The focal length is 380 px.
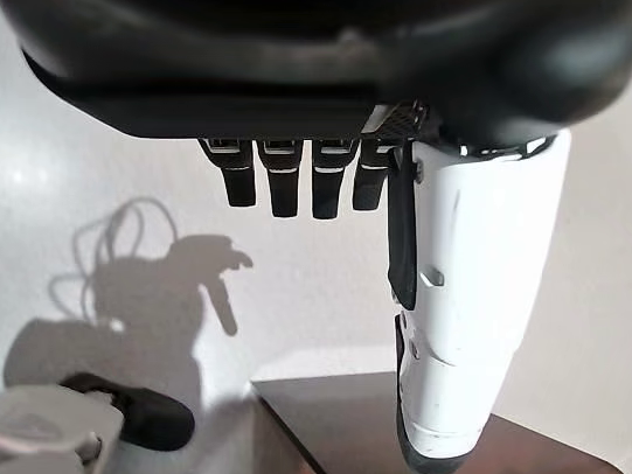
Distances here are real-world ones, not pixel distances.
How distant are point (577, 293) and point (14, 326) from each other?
1006mm

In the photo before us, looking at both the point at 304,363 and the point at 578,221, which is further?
the point at 578,221

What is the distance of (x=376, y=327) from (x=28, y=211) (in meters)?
0.541

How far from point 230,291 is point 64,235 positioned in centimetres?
23.6

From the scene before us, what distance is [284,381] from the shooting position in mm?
565

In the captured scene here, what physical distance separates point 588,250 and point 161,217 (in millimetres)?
902

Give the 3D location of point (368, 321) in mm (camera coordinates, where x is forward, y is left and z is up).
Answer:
(642, -88, -144)

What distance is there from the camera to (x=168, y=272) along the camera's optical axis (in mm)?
547

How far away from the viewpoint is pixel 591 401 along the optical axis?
30.14 inches

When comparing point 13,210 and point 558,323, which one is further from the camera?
point 558,323

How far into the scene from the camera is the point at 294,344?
0.586 m

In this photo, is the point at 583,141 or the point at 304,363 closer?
the point at 304,363

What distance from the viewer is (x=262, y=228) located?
0.617m

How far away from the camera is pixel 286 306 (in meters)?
0.597

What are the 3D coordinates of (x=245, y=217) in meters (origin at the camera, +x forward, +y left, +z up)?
(0.612, 0.114, 0.031)

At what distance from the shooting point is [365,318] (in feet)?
2.106

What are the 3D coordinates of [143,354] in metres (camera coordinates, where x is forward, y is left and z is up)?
(0.508, 0.234, -0.159)

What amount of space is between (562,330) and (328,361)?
520mm

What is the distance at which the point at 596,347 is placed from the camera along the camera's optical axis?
80.9 cm

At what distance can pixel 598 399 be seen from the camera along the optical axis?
2.536 feet

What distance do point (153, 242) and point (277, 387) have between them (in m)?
0.275
